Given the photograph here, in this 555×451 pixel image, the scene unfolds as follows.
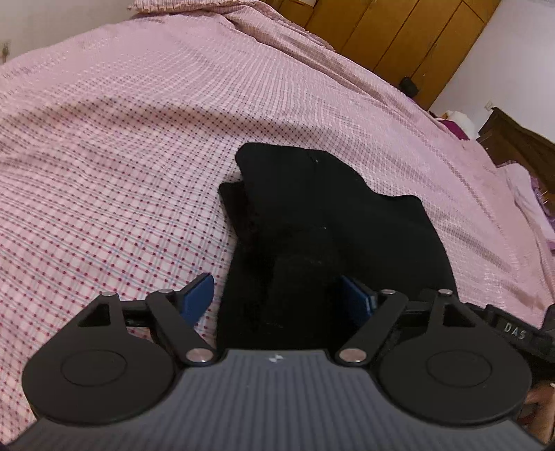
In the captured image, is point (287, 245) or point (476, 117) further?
point (476, 117)

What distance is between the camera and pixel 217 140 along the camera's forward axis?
0.256m

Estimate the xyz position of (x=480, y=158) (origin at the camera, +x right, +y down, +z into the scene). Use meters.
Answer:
(1.202, -0.371, 1.146)

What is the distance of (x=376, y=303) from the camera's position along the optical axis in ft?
0.320

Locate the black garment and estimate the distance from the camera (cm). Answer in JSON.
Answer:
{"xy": [332, 222], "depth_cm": 19.5}

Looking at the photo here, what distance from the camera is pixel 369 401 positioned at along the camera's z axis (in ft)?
0.145

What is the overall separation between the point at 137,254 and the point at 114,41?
45.5cm

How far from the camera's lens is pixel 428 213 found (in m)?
0.386

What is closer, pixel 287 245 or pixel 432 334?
pixel 432 334

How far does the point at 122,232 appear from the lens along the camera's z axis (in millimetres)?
151

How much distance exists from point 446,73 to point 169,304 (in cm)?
336.4

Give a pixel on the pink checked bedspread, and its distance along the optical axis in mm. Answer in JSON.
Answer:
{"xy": [104, 155], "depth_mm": 179}

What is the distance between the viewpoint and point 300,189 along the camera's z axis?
20.8 cm

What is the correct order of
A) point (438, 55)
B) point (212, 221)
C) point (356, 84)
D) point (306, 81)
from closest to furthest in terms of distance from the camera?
1. point (212, 221)
2. point (306, 81)
3. point (356, 84)
4. point (438, 55)

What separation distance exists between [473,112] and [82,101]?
9.295 ft

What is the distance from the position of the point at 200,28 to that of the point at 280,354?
2.432ft

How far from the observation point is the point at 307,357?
0.061m

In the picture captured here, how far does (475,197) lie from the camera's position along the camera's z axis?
0.646 metres

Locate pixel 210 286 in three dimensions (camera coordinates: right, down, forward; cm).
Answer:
(-3.5, 3.4, 13.3)
